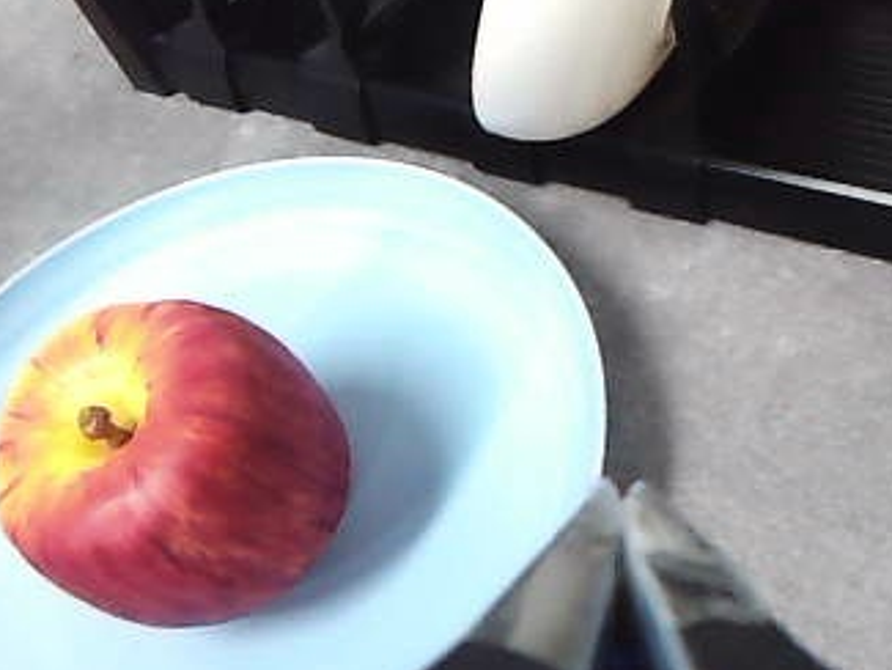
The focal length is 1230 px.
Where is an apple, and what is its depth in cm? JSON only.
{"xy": [171, 454], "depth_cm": 24.5}
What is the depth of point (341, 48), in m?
0.371
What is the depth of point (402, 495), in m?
0.306
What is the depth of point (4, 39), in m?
0.470
